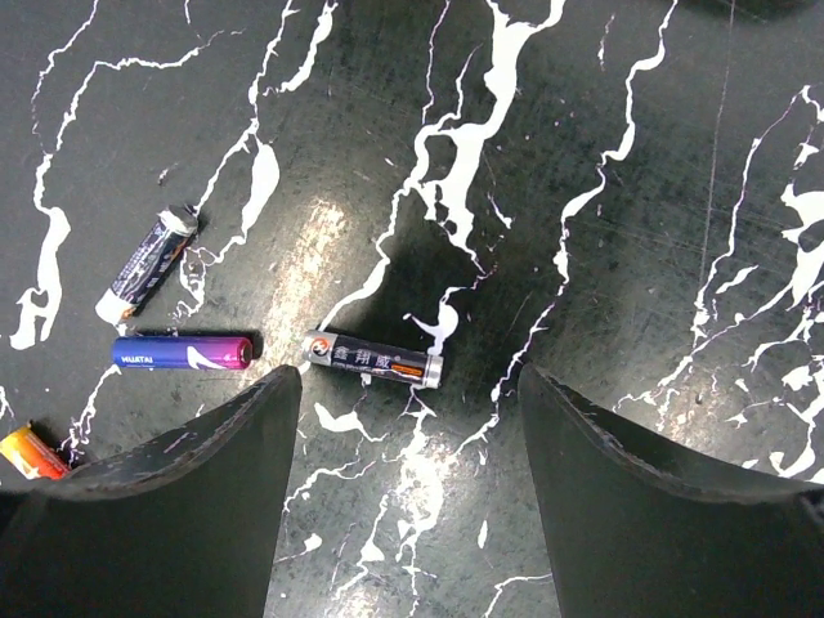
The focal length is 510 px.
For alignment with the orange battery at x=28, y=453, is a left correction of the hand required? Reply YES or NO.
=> YES
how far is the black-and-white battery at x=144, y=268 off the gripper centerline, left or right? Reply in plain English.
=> The lateral shift required before the jaws line up with the black-and-white battery at x=144, y=268 is 0.080 m left.
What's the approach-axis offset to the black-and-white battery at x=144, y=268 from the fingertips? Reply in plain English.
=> Along where the gripper points, the separation between its tips and the black-and-white battery at x=144, y=268 is 0.027 m.
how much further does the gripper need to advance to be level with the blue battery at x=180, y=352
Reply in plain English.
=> Counting only the direction the gripper points, the blue battery at x=180, y=352 is ahead of the jaw tips by 0.010 m.
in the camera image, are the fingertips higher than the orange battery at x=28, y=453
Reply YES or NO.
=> YES.
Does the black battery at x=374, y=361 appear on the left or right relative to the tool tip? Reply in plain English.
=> For alignment with the black battery at x=374, y=361, the direction of travel is left.
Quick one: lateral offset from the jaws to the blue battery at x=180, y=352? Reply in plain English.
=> I need to move sideways to line up with the blue battery at x=180, y=352, and the move is 0.071 m left.
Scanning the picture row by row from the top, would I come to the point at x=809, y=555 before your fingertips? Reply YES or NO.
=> NO.
